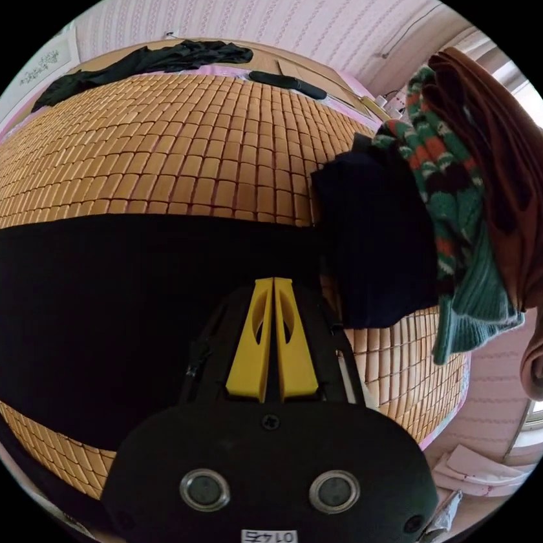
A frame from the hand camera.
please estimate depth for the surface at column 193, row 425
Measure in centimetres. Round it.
The depth is 4 centimetres.
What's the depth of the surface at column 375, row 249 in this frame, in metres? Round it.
Approximately 0.22 metres.
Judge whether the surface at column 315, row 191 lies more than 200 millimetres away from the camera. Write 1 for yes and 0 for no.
1
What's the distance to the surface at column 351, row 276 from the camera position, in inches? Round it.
The depth is 9 inches.
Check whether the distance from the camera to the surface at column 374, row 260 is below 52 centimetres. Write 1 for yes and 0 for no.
1
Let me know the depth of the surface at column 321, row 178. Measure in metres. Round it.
Its depth is about 0.29 metres.
